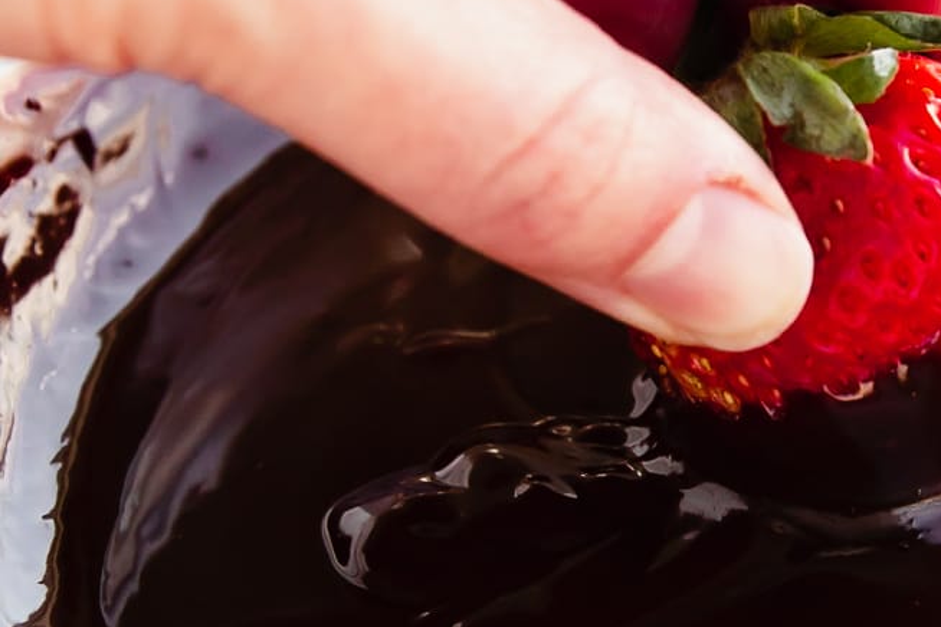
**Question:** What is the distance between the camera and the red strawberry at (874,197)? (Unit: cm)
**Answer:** 31.7 cm

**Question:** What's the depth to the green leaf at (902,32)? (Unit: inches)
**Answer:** 12.8 in

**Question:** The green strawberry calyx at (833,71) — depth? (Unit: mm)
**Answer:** 318 mm

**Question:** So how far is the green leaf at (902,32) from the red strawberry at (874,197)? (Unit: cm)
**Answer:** 1.7 cm

